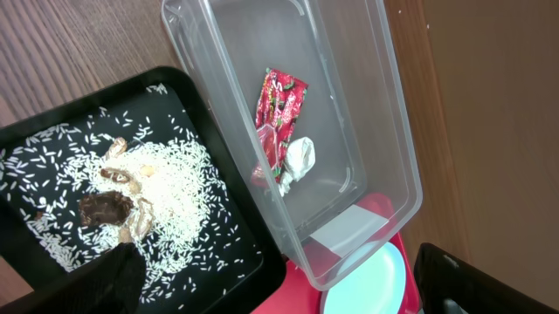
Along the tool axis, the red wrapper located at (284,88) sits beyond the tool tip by 264 mm.
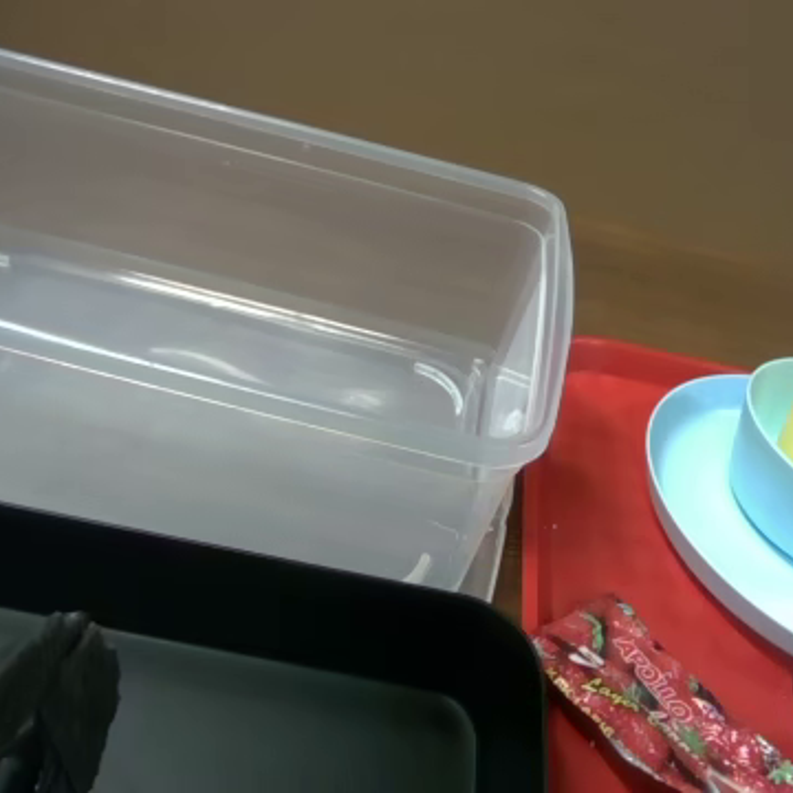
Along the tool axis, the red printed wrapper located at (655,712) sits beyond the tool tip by 95 mm.
